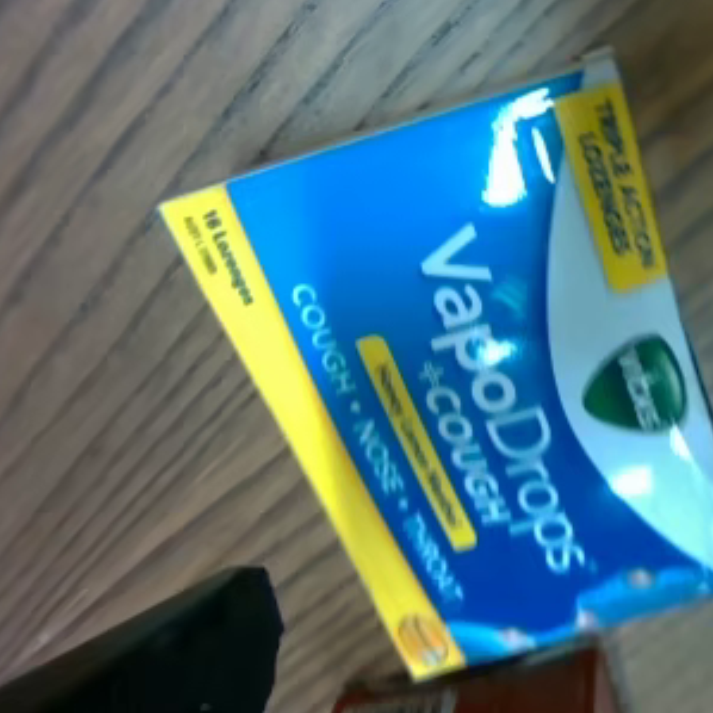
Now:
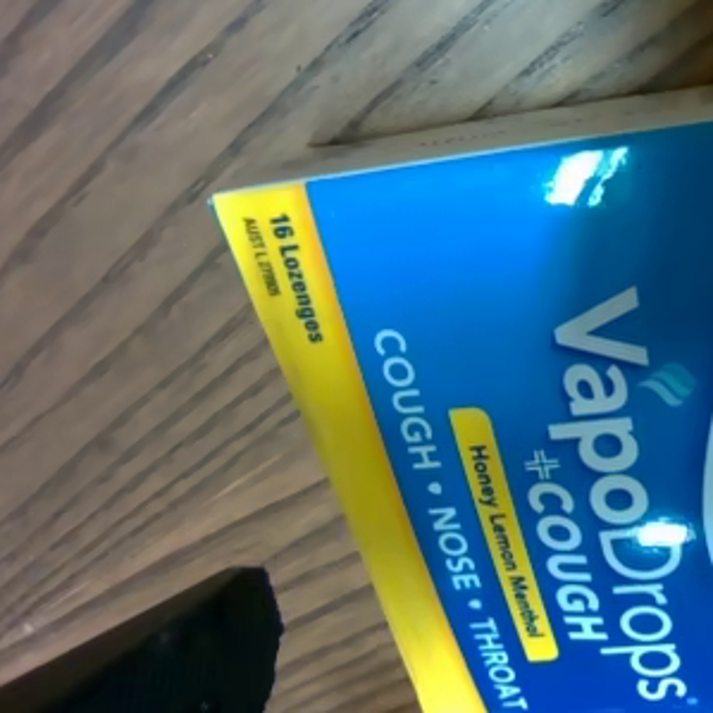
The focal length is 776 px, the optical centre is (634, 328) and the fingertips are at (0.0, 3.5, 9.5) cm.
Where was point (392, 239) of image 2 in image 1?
[296, 216]
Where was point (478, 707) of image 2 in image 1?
[424, 601]
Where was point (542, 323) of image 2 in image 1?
[411, 260]
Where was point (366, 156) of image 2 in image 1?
[270, 164]
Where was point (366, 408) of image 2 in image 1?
[292, 351]
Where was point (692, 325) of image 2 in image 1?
[518, 244]
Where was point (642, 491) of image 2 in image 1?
[509, 381]
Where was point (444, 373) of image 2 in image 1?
[347, 312]
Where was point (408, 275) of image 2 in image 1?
[310, 241]
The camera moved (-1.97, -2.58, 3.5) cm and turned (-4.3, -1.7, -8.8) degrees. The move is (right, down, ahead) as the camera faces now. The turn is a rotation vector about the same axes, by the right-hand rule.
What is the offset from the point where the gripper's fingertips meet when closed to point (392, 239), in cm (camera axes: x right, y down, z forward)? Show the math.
Same point in image 1: (296, 216)
Lens distortion: small
With the camera's turn undone = (296, 216) rotated by (4.3, 1.7, 8.8) degrees = (343, 109)
Shift in y = 109 − 239 = -130 px
Pixels from centre = 109 − 328 = -219 px
Depth = (focal length × move down − pixels from centre × move ahead) ÷ shift = (776 × (-2.58) − (-219) × 3.5) ÷ (-130) = (-2002.08 − (-766.5)) ÷ (-130) = -1235.58 ÷ (-130) = 9.5 cm
Right of the camera = (x − centre x) × depth ÷ focal length = (392 − 634) × 9.5 ÷ 776 = -3.0 cm
Down from the camera = (y − centre y) × depth ÷ focal length = (239 − 328) × 9.5 ÷ 776 = -1.1 cm
From the fingertips = (right, down, depth) − fingertips = (-3.0, -1.1, 9.5) − (0.0, 3.5, 9.5) = (-3.0, -4.6, 0.0) cm
Is that point where the fingertips would close? no
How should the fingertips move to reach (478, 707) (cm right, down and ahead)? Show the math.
Same point in image 1: (424, 601)
Lens distortion: small
With the camera's turn undone = (424, 601) rotated by (4.3, 1.7, 8.8) degrees = (419, 503)
Shift in y = 503 − 707 = -204 px
Pixels from centre = 503 − 328 = 175 px
Depth = (focal length × move down − pixels from centre × move ahead) ÷ shift = (776 × (-2.58) − 175 × 3.5) ÷ (-204) = (-2002.08 − 612.5) ÷ (-204) = -2614.58 ÷ (-204) = 12.8 cm
Right of the camera = (x − centre x) × depth ÷ focal length = (478 − 634) × 12.8 ÷ 776 = -2.6 cm
Down from the camera = (y − centre y) × depth ÷ focal length = (707 − 328) × 12.8 ÷ 776 = 6.3 cm
From the fingertips = (right, down, depth) − fingertips = (-2.6, 6.3, 12.8) − (0.0, 3.5, 9.5) = (-2.6, 2.8, 3.3) cm
Is that point where the fingertips would close? no
